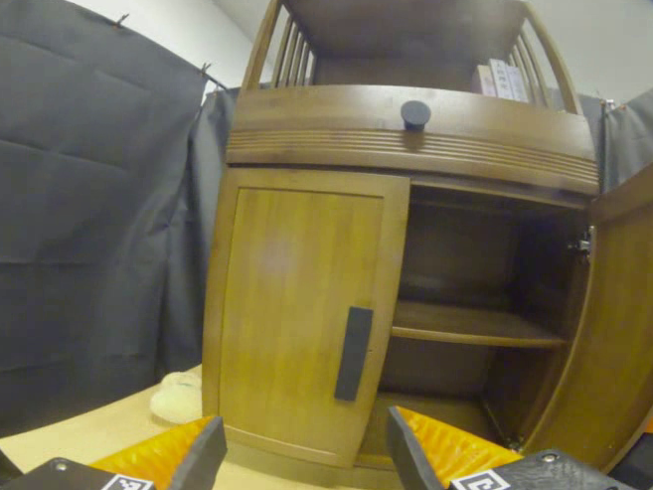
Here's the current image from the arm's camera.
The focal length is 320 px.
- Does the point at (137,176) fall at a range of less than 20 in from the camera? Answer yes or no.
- No
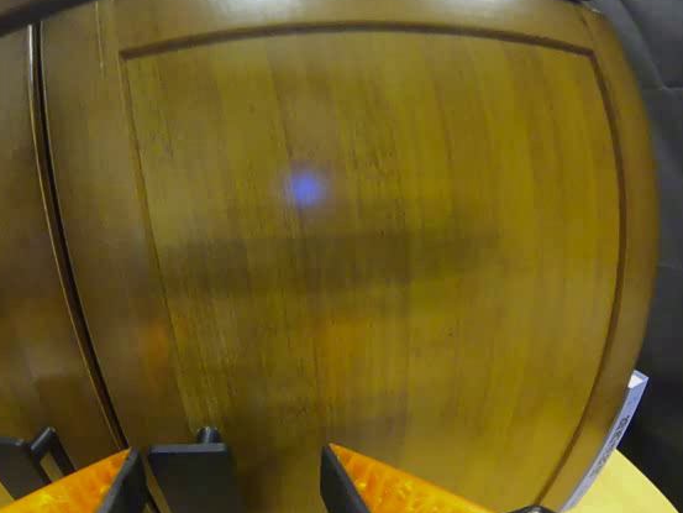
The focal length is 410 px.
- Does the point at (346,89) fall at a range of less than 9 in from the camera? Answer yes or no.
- Yes
